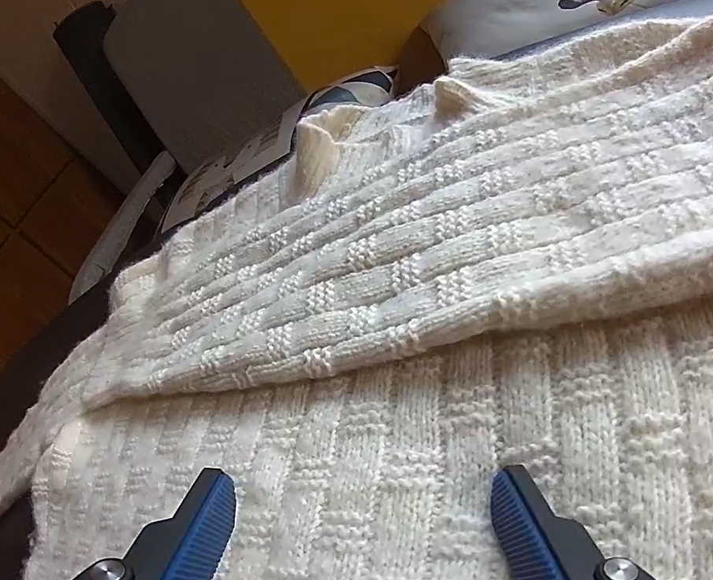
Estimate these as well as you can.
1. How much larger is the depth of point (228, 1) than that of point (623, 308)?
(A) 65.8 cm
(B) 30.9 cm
(A) 65.8 cm
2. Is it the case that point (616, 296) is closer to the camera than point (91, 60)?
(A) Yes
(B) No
(A) Yes
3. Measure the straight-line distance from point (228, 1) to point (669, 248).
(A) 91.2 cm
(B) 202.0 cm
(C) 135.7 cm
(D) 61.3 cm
(A) 91.2 cm
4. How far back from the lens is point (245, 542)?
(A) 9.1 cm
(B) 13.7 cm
(B) 13.7 cm
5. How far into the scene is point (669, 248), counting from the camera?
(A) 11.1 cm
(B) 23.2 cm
(A) 11.1 cm
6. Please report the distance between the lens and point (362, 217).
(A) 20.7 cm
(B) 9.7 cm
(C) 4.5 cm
(A) 20.7 cm
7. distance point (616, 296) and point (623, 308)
0.4 cm
